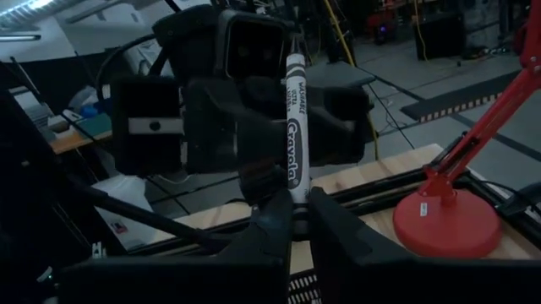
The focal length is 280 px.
Question: Quick check: fingertips to the grey-white crayon at pixel <292, 127>, along the approach axis, how far in cm?
Answer: 1.0 cm

Question: What up/down adjustment of the end effector, in its own frame, centers it on the grey-white crayon at pixel <292, 127> in cm?
Answer: 2.7 cm up

